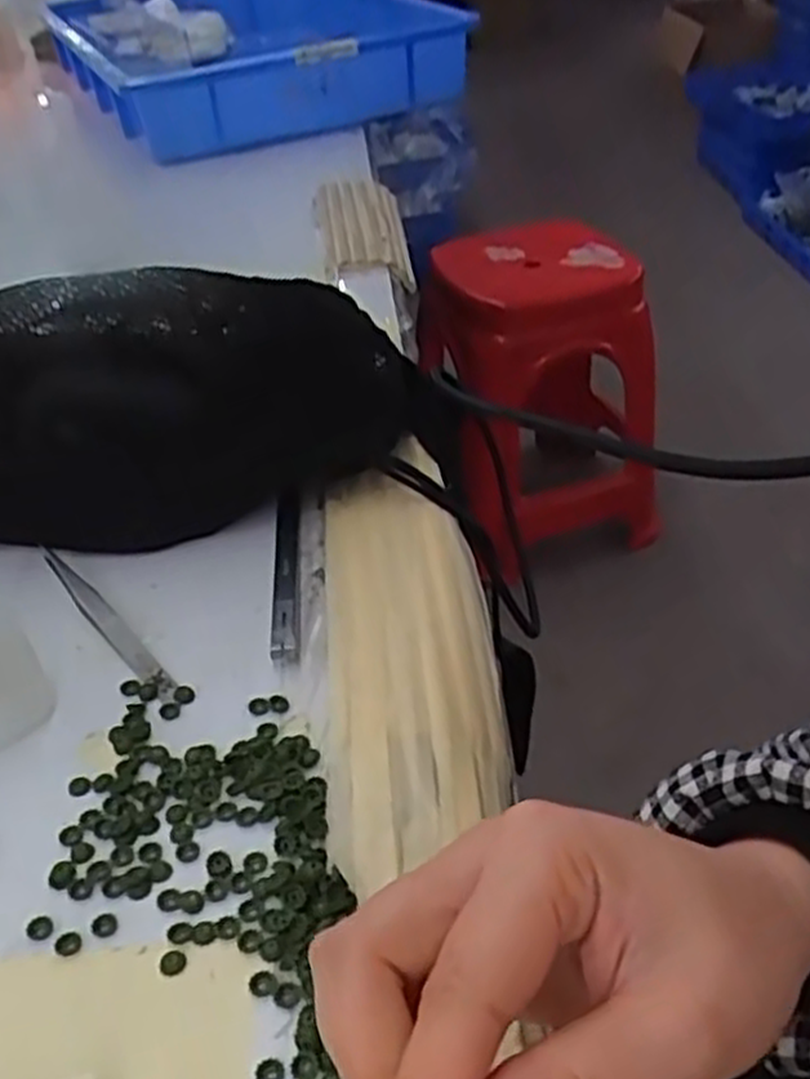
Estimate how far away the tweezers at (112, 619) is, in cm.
41.9
